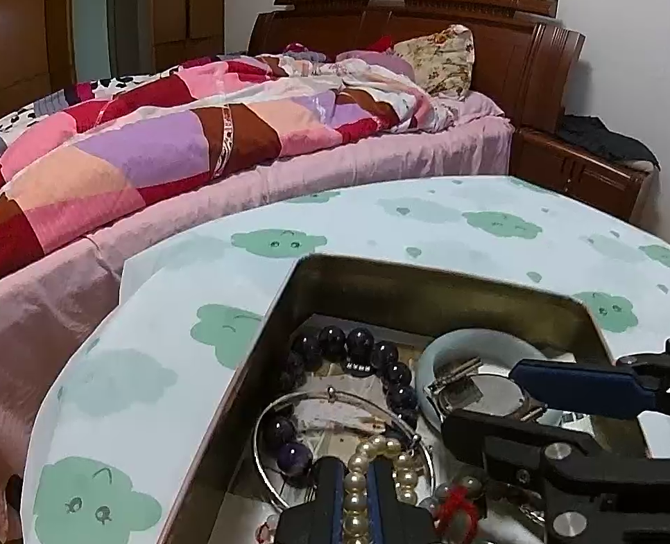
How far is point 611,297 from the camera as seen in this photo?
0.887 feet

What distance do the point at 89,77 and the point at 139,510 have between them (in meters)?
4.03

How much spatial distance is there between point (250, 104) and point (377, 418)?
96.9 cm

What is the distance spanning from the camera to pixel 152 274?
0.28m

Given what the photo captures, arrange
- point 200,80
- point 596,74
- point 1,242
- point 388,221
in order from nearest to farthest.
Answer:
point 388,221
point 1,242
point 200,80
point 596,74

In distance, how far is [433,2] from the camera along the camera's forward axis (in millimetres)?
1742

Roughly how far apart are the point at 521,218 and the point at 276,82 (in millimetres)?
1064

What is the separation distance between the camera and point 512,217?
0.36 m

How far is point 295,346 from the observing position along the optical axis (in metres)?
0.20

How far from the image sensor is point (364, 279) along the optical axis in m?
0.21

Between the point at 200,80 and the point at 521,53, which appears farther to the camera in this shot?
the point at 521,53

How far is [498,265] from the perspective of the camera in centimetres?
29.7

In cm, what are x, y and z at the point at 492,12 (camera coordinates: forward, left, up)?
(156.6, -66.7, 120.9)

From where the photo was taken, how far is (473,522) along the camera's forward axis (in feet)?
0.33

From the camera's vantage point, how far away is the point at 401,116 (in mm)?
1240

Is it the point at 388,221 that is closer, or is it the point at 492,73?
the point at 388,221

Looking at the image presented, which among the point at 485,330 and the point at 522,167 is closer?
the point at 485,330

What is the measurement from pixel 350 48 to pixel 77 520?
7.577 ft

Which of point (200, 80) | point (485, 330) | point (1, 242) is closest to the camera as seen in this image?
point (485, 330)

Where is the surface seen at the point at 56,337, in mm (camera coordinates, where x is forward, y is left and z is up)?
(592, 460, -83)

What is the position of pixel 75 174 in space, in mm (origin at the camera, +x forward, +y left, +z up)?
(652, 457, 197)

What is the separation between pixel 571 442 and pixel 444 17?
2.08m

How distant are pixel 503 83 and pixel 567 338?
1.71 metres
